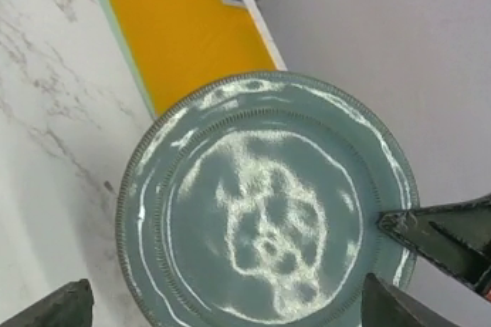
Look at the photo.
The grey-green plate at <258, 185> is positioned to the gripper's right.
Measured along the approach axis, the fingertips are short of the grey-green plate at <258, 185> by 183 millimetres.
